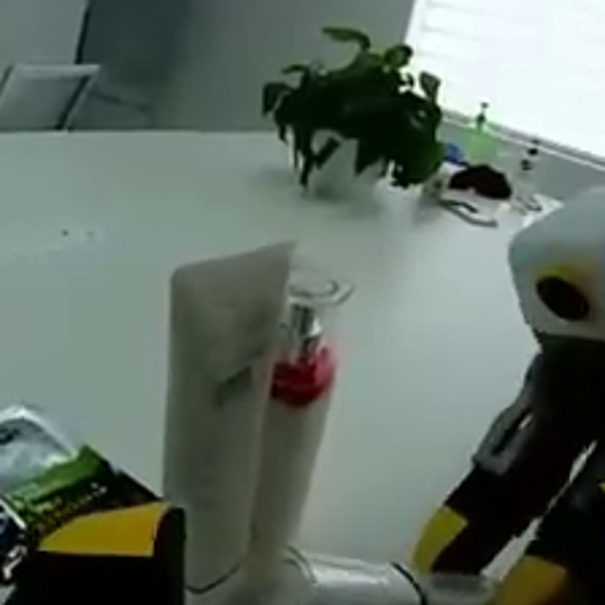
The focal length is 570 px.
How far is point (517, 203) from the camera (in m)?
1.620
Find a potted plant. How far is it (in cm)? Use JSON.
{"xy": [360, 122], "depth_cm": 105.2}
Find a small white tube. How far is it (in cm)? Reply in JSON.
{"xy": [228, 303], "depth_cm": 17.8}
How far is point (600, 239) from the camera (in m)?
0.186
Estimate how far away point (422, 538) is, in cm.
20.0
